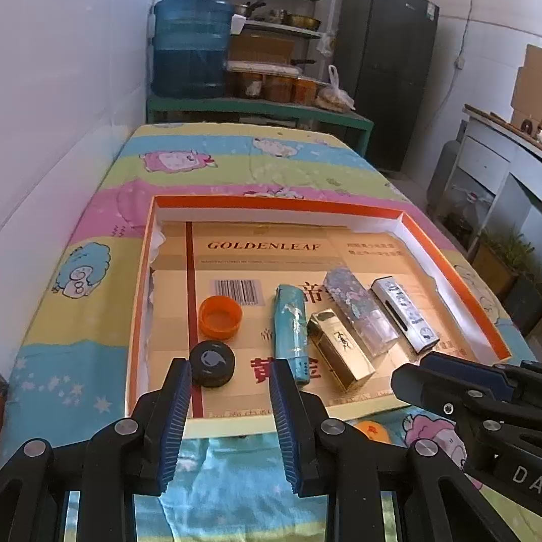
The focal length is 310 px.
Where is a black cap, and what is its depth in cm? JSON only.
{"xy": [212, 364], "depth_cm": 18.9}
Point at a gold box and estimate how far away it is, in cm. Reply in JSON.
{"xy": [340, 350], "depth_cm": 19.8}
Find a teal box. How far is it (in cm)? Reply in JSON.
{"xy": [291, 328], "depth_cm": 21.3}
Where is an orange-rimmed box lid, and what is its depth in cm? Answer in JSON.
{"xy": [461, 288], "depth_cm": 25.2}
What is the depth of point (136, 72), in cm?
62.1
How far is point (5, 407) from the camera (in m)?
0.155
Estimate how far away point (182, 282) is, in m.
0.246
